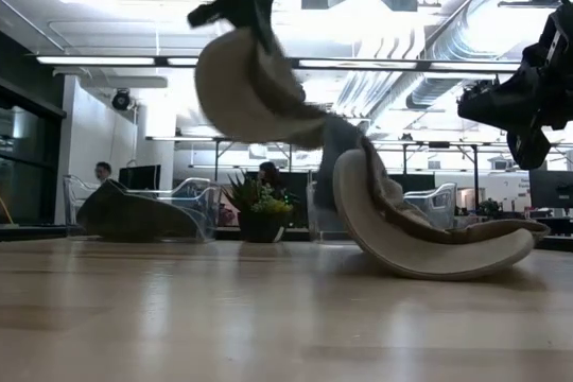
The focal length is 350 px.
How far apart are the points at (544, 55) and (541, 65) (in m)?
0.014
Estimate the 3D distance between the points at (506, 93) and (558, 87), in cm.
4.8
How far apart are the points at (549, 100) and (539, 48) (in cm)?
8.4
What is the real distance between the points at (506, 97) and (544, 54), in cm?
7.2
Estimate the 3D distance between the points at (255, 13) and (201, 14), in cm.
8.3
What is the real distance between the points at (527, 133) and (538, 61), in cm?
9.3
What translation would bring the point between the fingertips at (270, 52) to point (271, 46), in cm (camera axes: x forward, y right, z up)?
-0.7, 0.2, 0.6
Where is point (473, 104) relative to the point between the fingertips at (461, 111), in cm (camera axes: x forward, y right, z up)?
-1.2, 0.9, 0.6
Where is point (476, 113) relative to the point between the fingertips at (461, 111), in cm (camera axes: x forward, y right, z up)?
-1.4, 1.1, -0.4
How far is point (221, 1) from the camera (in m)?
0.452
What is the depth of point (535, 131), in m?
0.420
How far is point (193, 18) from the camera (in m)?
0.477
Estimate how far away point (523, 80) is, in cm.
38.6
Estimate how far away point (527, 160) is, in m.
0.431
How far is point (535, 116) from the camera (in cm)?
40.1
